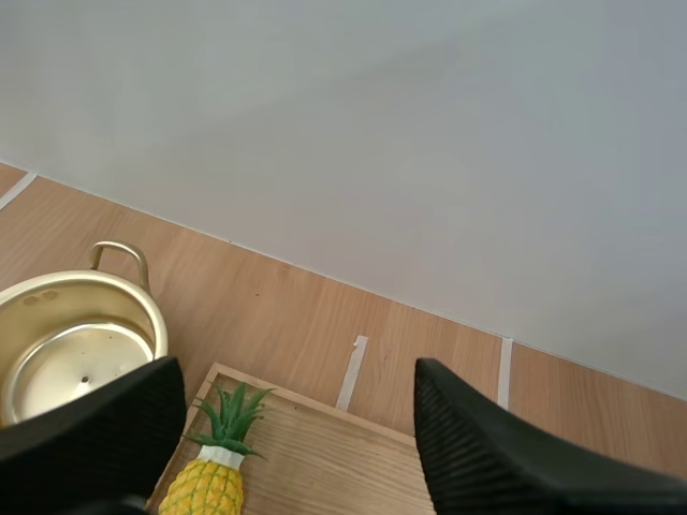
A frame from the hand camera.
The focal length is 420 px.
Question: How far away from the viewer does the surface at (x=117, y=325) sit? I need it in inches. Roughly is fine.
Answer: Roughly 17 in.

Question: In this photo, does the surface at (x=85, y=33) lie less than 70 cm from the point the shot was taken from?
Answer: yes

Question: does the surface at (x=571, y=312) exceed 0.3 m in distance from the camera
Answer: yes

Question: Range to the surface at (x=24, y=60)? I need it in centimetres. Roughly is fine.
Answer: 38 cm from the camera.

